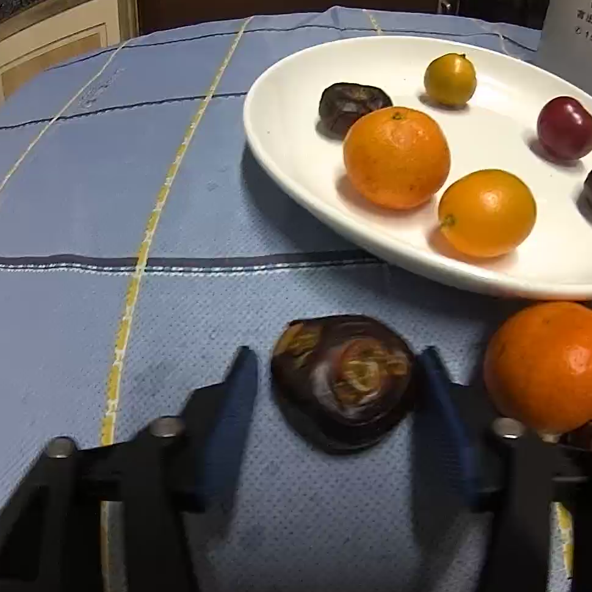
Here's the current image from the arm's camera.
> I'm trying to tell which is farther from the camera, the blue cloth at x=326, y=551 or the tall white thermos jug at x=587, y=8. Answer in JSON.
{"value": "tall white thermos jug"}
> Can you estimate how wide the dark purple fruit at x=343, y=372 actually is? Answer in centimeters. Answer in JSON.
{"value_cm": 4.1}
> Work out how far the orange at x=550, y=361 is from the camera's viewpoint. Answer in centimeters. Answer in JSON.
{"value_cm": 9.1}
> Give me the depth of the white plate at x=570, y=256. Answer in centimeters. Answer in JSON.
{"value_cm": 15.5}
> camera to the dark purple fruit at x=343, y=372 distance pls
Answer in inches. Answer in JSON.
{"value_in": 4.0}
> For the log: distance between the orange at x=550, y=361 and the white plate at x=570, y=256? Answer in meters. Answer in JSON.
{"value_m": 0.088}
